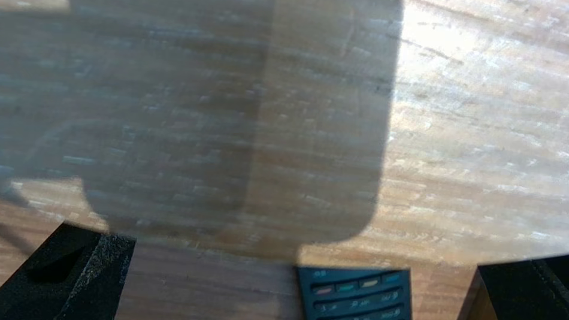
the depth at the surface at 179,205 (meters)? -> Approximately 0.063 m.
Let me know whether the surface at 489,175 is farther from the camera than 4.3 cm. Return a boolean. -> True
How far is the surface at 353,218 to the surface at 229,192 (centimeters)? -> Approximately 2.1 cm.
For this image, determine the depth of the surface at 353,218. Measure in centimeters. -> Approximately 6.5 cm.
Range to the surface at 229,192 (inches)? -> Approximately 2.5 in.
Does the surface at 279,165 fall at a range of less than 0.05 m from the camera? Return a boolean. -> False
